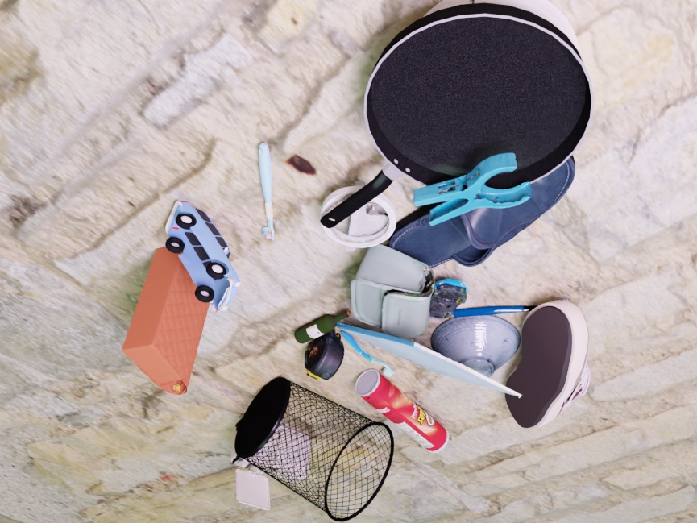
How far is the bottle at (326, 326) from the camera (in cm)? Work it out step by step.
Edge pixels: (294, 337), (350, 312)
Real span parallel to the image plane ≈ 9.1 cm
Apparent span = √((350 - 294)² + (337 - 312)²) = 61 px
Focal length ≈ 740 px
Distance = focal length × real span / apparent span = 740 × 9.1 / 61 = 110.4 cm
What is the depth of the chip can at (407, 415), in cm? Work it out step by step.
Edge pixels: (359, 374), (443, 447)
Real span parallel to the image plane ≈ 18.9 cm
Apparent span = √((443 - 359)² + (447 - 374)²) = 111 px
Distance = focal length × real span / apparent span = 740 × 18.9 / 111 = 126.0 cm
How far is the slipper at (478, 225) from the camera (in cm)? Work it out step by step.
Edge pixels: (388, 243), (572, 182)
Real span parallel to the image plane ≈ 23.4 cm
Apparent span = √((572 - 388)² + (243 - 182)²) = 194 px
Distance = focal length × real span / apparent span = 740 × 23.4 / 194 = 89.3 cm
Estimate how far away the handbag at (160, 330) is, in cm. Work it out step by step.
Edge pixels: (158, 248), (182, 394)
Real span parallel to the image plane ≈ 19.7 cm
Apparent span = √((182 - 158)² + (394 - 248)²) = 148 px
Distance = focal length × real span / apparent span = 740 × 19.7 / 148 = 98.5 cm
